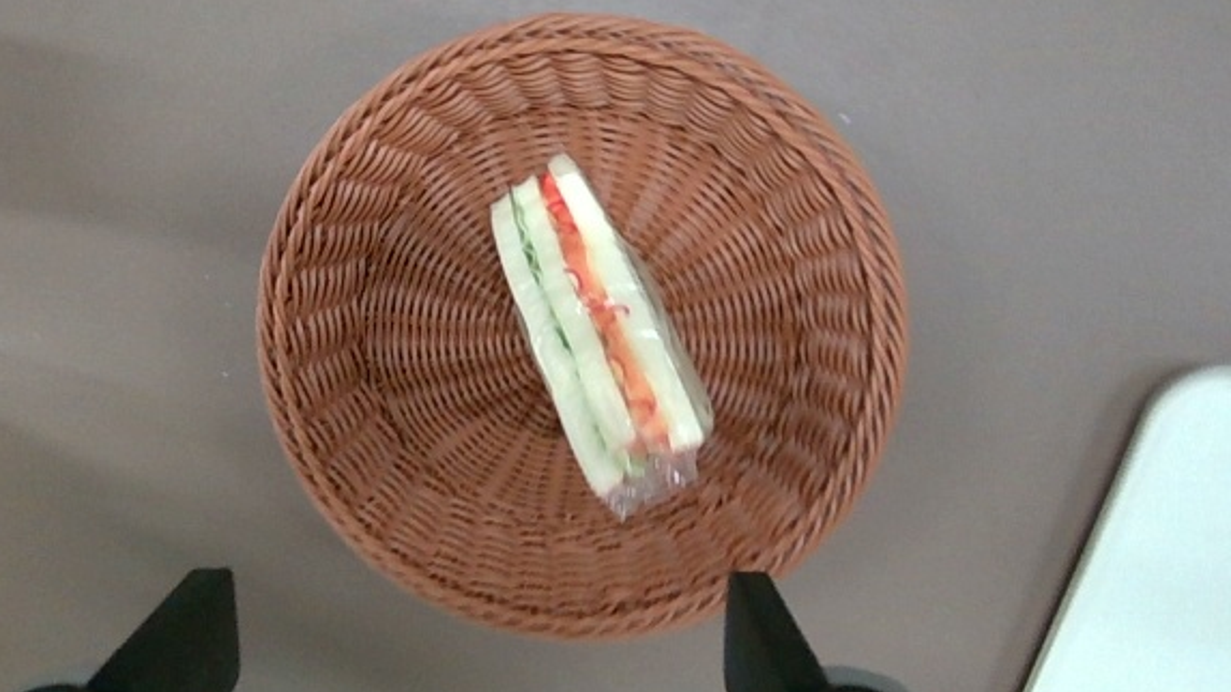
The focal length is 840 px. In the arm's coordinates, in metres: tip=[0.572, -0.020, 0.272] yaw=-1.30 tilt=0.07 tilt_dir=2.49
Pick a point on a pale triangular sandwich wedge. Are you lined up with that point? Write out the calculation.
Pale triangular sandwich wedge: at (596, 332)
Going straight down, the gripper lands at: (540, 355)
Gap right in the picture ≈ 0.022 m
Gap up in the picture ≈ 0.011 m
Picture right, in the arm's axes = (cos(yaw), sin(yaw)) = (cos(-1.30), sin(-1.30)) = (0.267, -0.964)
Picture up, in the arm's axes = (-sin(yaw), cos(yaw)) = (0.964, 0.267)
Move = gap right × picture right + gap up × picture up = 0.022 × (0.267, -0.964) + 0.011 × (0.964, 0.267) = (0.016, -0.018) m
Goal = tip + move = (0.572, -0.020) + (0.016, -0.018) = (0.588, -0.038) m
Distance to move = √(0.016² + (-0.018)²) = 0.024 m
Lined up (within 0.02 m)? 0.024 ≥ 0.02, so no
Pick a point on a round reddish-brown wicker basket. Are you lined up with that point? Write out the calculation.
Round reddish-brown wicker basket: at (353, 433)
Going straight down, the gripper lands at: (540, 355)
Gap right in the picture ≈ -0.099 m
Gap up in the picture ≈ -0.059 m
Picture right, in the arm's axes = (cos(yaw), sin(yaw)) = (cos(-1.30), sin(-1.30)) = (0.267, -0.964)
Picture up, in the arm's axes = (-sin(yaw), cos(yaw)) = (0.964, 0.267)
Move = gap right × picture right + gap up × picture up = -0.099 × (0.267, -0.964) + (-0.059) × (0.964, 0.267) = (-0.083, 0.080) m
Goal = tip + move = (0.572, -0.020) + (-0.083, 0.080) = (0.489, 0.060) m
Distance to move = √((-0.083)² + 0.080²) = 0.115 m
Lined up (within 0.02 m)? 0.115 ≥ 0.02, so no
